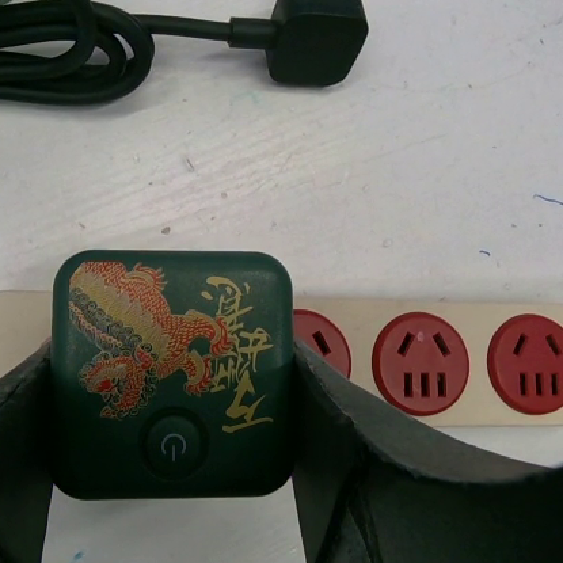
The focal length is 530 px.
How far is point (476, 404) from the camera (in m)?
0.189
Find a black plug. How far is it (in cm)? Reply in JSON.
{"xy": [312, 41], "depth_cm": 20.5}
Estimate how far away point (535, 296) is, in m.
0.235
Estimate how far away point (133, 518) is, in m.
0.199
